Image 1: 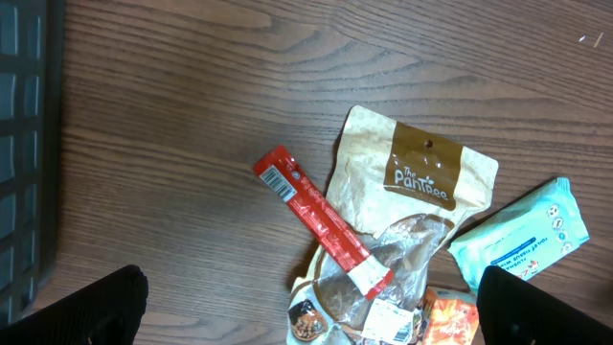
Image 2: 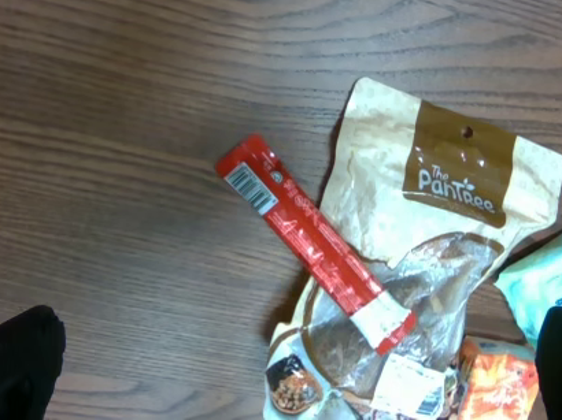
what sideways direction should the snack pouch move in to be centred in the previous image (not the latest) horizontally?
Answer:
left
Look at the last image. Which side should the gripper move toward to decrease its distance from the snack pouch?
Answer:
right
